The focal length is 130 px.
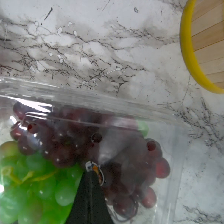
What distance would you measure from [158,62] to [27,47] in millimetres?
178

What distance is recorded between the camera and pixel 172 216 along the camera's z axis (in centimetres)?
22.4

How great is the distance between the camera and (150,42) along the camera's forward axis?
0.190 meters

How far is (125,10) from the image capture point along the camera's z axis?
0.173 meters

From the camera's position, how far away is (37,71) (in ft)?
0.448

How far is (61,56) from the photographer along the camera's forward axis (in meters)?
0.146

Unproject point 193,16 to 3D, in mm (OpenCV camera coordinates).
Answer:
(108, -121, 189)

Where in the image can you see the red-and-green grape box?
(50, 147)

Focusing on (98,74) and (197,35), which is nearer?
(98,74)

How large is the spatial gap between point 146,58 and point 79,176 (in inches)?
6.60

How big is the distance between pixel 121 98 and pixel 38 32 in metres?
0.129

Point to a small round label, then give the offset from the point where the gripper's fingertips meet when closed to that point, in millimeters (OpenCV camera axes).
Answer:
(97,172), offset (5, -7, -2)

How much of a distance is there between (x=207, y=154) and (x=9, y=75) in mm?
313

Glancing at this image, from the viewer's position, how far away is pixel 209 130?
0.785 ft

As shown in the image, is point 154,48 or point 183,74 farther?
point 183,74

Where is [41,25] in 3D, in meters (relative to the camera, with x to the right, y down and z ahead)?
(-0.084, -0.097, 0.135)

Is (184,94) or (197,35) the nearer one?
(197,35)

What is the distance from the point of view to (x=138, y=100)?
0.620ft

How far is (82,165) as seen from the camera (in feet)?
0.332
